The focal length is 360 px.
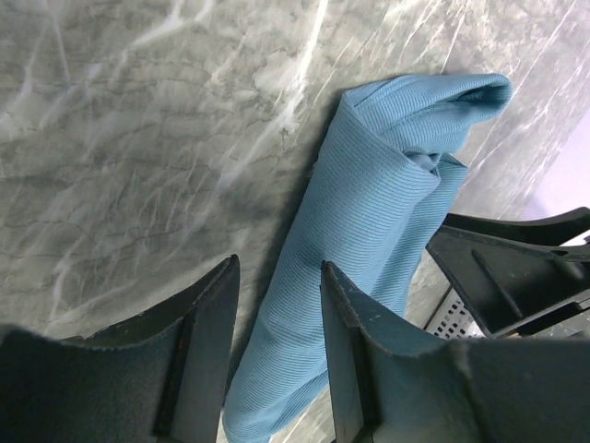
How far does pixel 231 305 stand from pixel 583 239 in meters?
0.264

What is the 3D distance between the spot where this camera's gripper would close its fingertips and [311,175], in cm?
5.0

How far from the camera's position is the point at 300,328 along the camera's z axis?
175 mm

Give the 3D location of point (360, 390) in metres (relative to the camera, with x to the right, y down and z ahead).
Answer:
(0.012, 0.029, 0.062)

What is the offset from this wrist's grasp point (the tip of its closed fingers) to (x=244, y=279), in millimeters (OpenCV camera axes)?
(-19, 10, 32)

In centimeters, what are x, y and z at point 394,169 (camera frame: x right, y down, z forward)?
(4.0, -2.2, 14.3)

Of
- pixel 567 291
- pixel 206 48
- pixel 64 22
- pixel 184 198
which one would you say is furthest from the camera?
pixel 567 291

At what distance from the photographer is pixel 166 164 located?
0.119 metres

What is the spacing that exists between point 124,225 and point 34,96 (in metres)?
0.047

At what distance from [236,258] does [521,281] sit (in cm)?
18.3

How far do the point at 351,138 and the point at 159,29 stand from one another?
8.1cm

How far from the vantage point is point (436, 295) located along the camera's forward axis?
500 millimetres

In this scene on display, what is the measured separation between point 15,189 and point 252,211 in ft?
0.281

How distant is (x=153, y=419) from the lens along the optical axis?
66 mm

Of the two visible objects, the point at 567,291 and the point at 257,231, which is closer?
the point at 257,231

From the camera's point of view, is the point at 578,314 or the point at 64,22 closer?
the point at 64,22

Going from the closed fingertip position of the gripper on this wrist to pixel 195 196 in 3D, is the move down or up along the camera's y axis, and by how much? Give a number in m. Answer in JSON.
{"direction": "up", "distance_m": 0.028}

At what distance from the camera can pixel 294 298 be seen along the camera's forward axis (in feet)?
0.563

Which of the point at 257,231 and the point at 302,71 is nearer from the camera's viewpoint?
the point at 302,71

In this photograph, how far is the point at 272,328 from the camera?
0.590 feet

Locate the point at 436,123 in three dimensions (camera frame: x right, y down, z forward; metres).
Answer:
(0.074, -0.052, 0.185)

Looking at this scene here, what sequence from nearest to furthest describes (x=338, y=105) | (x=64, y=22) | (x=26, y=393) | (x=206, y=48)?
(x=26, y=393), (x=64, y=22), (x=206, y=48), (x=338, y=105)

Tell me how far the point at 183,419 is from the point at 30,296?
0.227 feet

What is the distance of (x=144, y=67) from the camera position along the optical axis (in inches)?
3.92

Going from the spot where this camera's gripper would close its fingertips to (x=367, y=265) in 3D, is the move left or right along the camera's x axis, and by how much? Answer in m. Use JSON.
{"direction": "right", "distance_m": 0.040}

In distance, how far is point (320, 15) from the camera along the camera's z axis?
13.0 cm

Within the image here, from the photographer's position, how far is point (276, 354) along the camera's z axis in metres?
0.183
